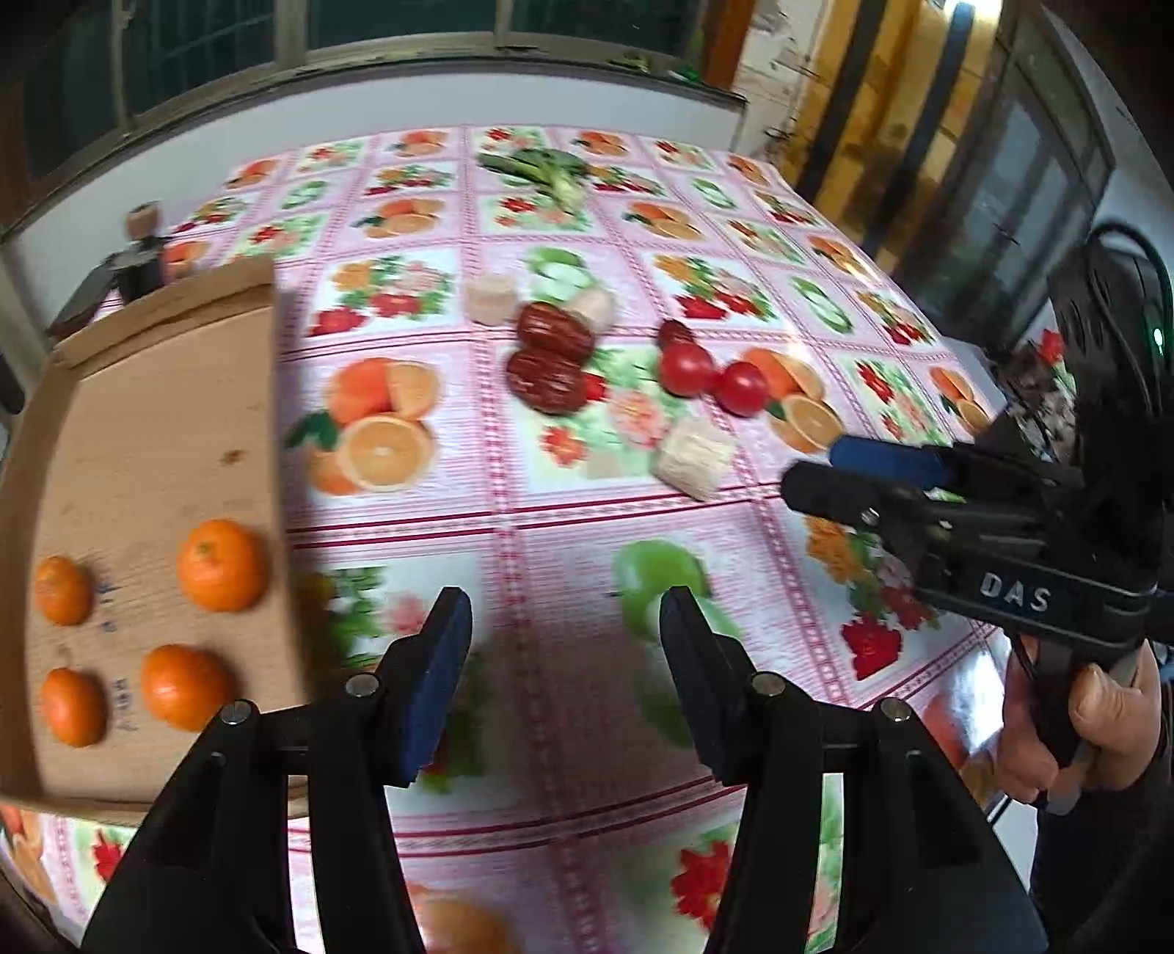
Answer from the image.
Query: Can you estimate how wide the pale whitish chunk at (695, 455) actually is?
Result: Approximately 3.0 cm.
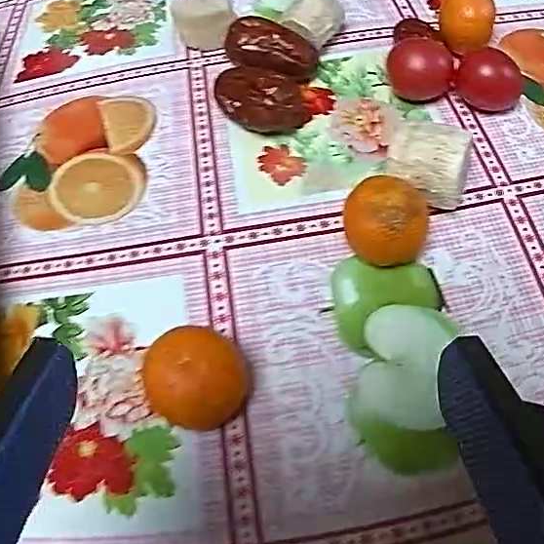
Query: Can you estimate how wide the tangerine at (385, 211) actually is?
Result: Approximately 3.0 cm.
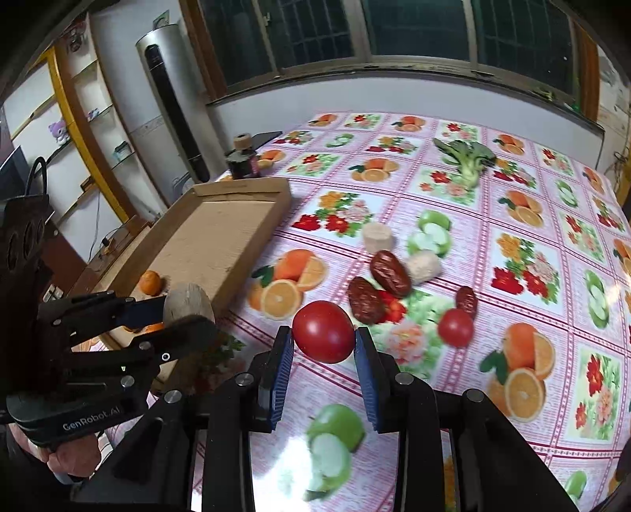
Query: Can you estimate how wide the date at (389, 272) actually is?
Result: Approximately 2.6 cm.
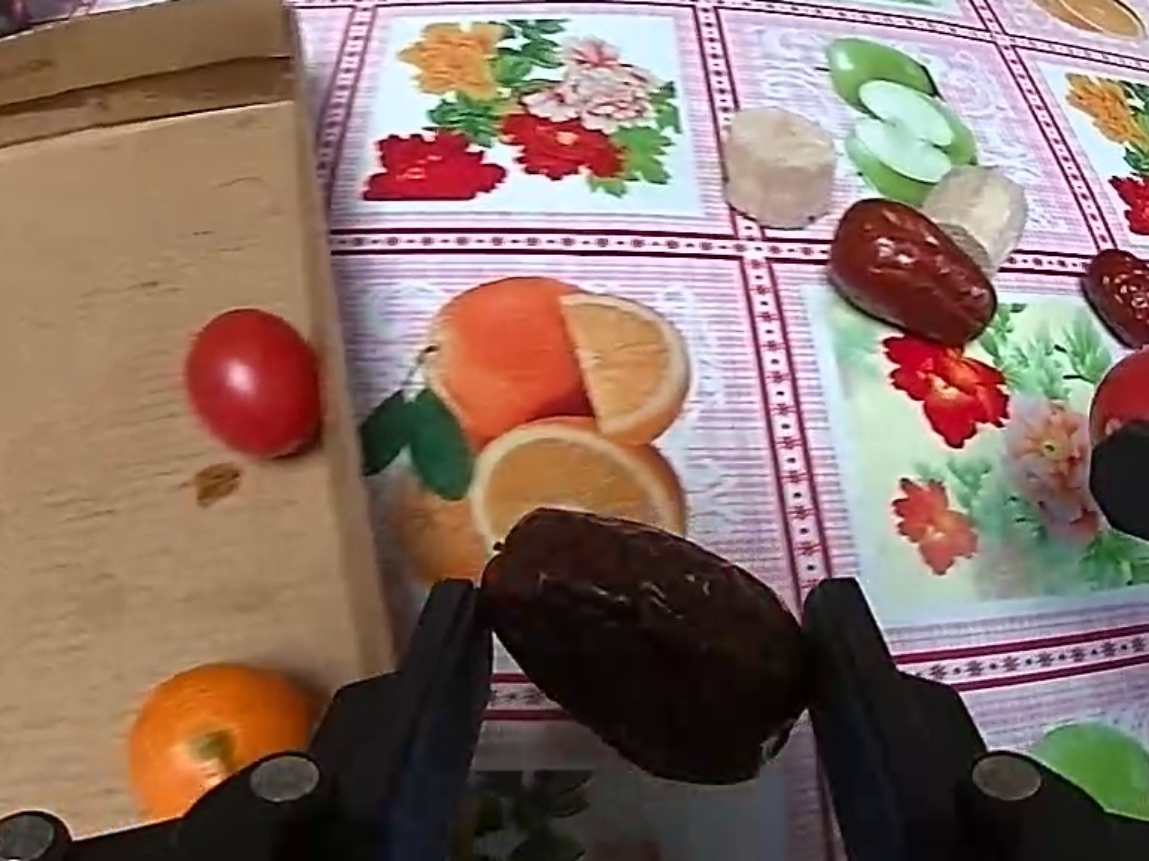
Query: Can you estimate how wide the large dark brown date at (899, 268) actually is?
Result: Approximately 2.8 cm.
